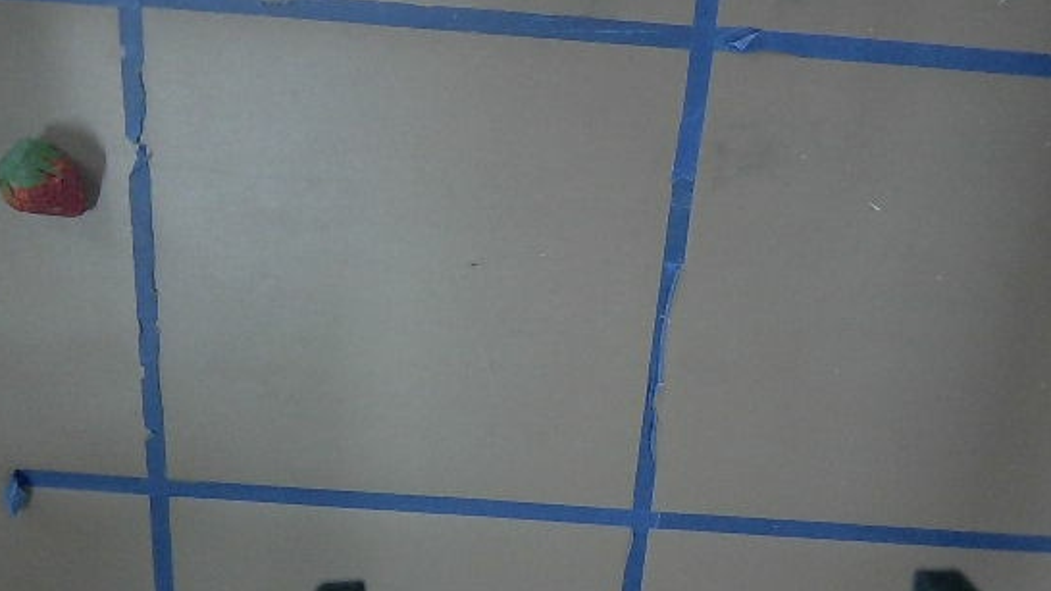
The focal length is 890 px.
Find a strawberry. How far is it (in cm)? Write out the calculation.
Position in the image: (39, 179)
Opposite edges: (38, 213), (46, 142)
Apparent size = √((46 - 38)² + (213 - 142)²) = 71 px
True size ≈ 3.0 cm
Distance = focal length × true size / apparent size = 890 × 3.0 / 71 = 37.6 cm
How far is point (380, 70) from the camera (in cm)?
38.3
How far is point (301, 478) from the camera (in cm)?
44.4
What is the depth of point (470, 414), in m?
0.43
